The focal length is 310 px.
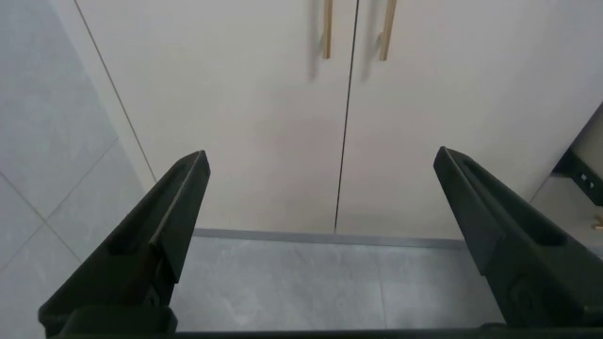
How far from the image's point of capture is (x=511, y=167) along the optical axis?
1.780ft

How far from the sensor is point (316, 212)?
67.5cm

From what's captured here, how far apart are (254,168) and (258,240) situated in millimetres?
320

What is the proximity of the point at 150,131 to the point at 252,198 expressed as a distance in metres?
0.239

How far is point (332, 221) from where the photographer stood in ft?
2.274

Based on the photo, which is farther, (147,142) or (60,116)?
(147,142)

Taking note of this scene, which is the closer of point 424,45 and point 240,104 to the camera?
point 424,45

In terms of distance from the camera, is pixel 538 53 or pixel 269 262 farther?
pixel 269 262

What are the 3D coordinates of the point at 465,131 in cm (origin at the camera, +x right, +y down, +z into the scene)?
(27.6, -7.3, 50.1)

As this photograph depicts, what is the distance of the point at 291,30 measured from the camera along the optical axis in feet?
1.357

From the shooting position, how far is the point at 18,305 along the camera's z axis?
1.308 ft

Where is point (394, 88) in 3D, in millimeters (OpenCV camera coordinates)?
(144, -131, 461)

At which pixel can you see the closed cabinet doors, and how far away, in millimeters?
[283,113], 506 millimeters

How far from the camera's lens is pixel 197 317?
709 millimetres

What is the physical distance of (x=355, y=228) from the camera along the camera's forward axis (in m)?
0.706

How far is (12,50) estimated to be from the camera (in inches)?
14.45

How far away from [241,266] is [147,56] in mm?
549

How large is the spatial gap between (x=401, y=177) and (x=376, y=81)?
8.26 inches
